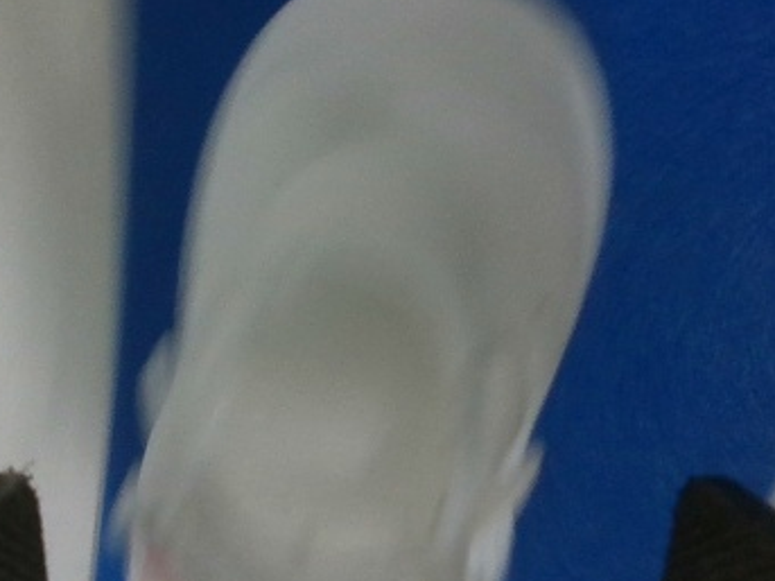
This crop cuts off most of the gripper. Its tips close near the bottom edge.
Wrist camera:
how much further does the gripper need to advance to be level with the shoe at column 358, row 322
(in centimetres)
4
